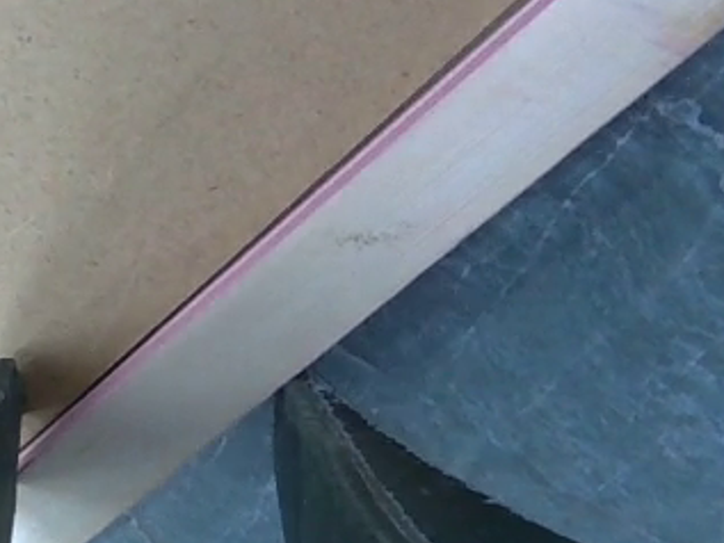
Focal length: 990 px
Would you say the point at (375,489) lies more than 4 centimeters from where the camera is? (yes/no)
Yes
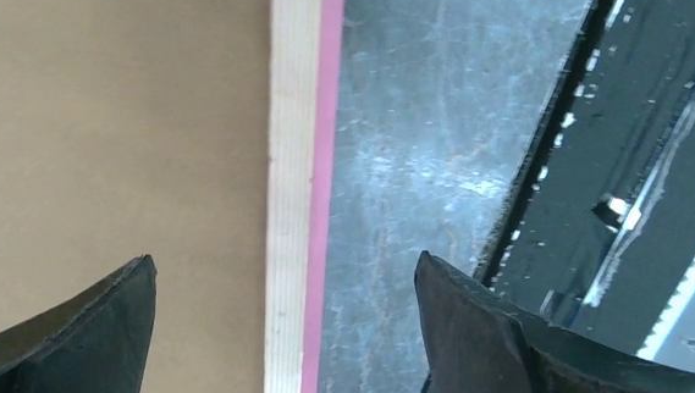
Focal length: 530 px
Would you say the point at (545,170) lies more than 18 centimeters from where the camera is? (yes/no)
Yes
